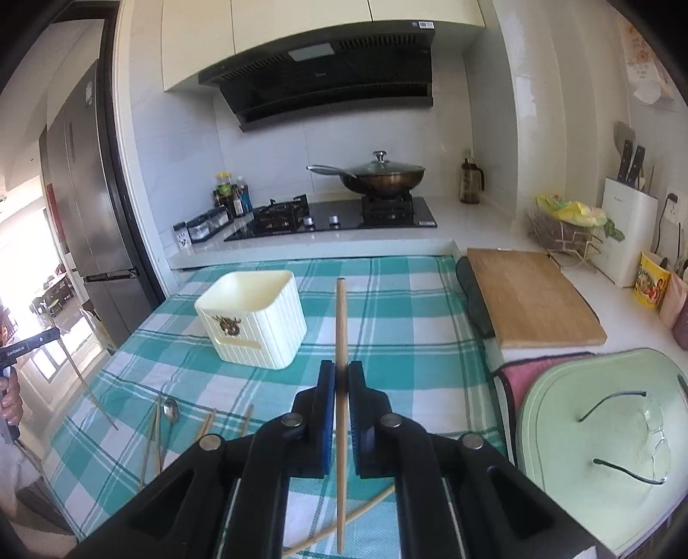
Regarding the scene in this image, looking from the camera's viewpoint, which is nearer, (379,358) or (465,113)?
(379,358)

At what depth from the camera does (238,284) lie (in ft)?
1.60

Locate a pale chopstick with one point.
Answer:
(341, 318)

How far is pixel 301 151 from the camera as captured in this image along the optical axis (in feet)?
3.65

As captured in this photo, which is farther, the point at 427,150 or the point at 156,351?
the point at 427,150

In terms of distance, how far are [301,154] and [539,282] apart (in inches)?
44.32

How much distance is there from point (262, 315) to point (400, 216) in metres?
0.65

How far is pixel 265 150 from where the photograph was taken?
1.13 meters

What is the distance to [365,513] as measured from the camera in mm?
218

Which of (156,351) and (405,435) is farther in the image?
(156,351)

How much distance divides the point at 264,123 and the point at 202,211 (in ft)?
1.63

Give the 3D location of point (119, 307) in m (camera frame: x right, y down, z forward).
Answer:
(-1.191, 0.054, 1.067)

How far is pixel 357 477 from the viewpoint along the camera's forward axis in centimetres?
25.9

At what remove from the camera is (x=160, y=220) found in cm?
82.7

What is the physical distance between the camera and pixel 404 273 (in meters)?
0.64

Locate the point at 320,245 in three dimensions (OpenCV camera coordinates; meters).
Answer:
(-0.055, -0.148, 0.742)

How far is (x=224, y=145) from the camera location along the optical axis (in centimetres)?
113.2

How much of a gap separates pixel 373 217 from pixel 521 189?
0.51 metres
